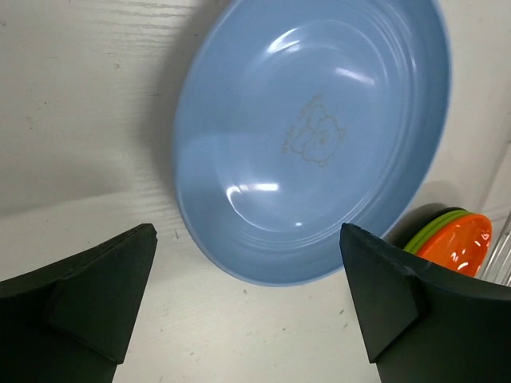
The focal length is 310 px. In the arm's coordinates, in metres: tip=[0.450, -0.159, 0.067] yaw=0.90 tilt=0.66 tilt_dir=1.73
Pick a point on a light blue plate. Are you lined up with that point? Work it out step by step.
Light blue plate: pixel (314, 100)
Where the gripper would land, going straight down: (213, 197)
Error right in the image ≈ 0.072 m
Error up in the image ≈ 0.051 m
Image right, in the arm's axes = (cos(yaw), sin(yaw)) = (cos(0.90), sin(0.90)) = (0.622, 0.783)
Image up, in the arm's axes = (-sin(yaw), cos(yaw)) = (-0.783, 0.622)
Move = error right · image right + error up · image up = 0.072 · (0.622, 0.783) + 0.051 · (-0.783, 0.622) = (0.005, 0.088) m
Target = tip + move = (0.450, -0.159) + (0.005, 0.088) = (0.455, -0.071) m
Distance to move = √(0.005² + 0.088²) = 0.088 m
Lined up (within 0.02 m)? 0.088 ≥ 0.02, so no
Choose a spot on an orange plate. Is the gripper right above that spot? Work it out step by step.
Orange plate: pixel (458, 247)
Where the gripper would land, going straight down: (213, 197)
Error right in the image ≈ 0.264 m
Error up in the image ≈ -0.111 m
Image right, in the arm's axes = (cos(yaw), sin(yaw)) = (cos(0.90), sin(0.90)) = (0.622, 0.783)
Image up, in the arm's axes = (-sin(yaw), cos(yaw)) = (-0.783, 0.622)
Move = error right · image right + error up · image up = 0.264 · (0.622, 0.783) + (-0.111) · (-0.783, 0.622) = (0.251, 0.138) m
Target = tip + move = (0.450, -0.159) + (0.251, 0.138) = (0.701, -0.021) m
Distance to move = √(0.251² + 0.138²) = 0.286 m
Lined up (within 0.02 m)? 0.286 ≥ 0.02, so no
